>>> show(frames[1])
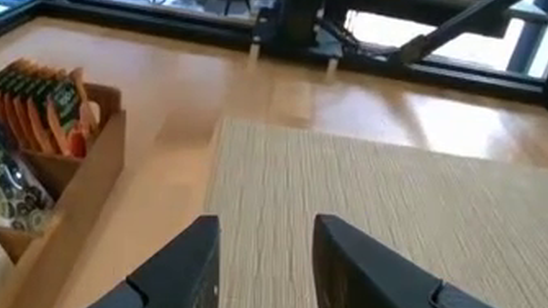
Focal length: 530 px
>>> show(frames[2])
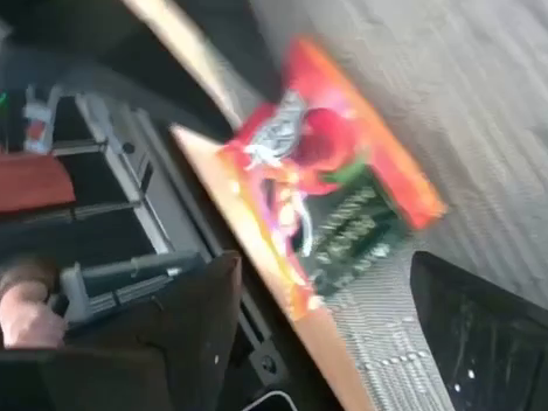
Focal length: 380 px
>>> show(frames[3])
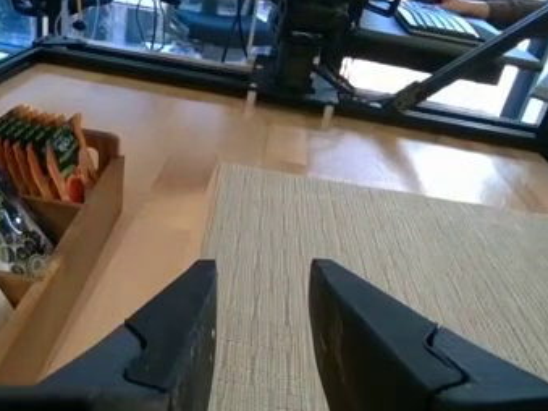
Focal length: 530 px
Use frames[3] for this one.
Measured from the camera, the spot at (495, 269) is 46cm away.
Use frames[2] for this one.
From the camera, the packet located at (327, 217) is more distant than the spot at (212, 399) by 5cm.
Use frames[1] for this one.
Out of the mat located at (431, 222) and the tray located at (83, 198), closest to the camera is the tray.
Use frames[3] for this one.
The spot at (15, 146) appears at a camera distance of 31cm.
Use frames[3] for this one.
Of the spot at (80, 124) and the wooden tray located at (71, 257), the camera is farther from the spot at (80, 124).
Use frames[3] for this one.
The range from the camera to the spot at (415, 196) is 55cm.
